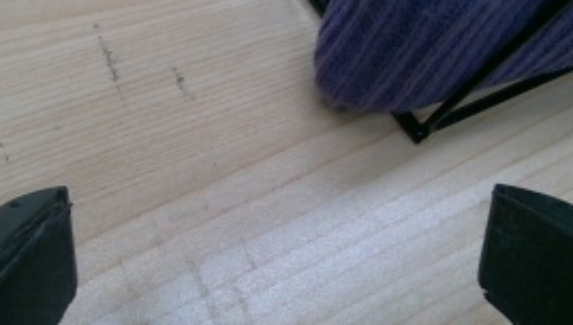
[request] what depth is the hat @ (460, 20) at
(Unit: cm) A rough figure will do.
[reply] 12 cm
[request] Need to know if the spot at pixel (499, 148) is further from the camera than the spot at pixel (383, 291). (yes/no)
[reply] yes
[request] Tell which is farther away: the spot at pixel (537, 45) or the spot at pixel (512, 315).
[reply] the spot at pixel (537, 45)
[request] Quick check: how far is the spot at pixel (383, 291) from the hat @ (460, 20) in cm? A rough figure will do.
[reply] 8 cm
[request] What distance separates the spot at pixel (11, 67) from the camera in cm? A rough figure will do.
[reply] 16 cm
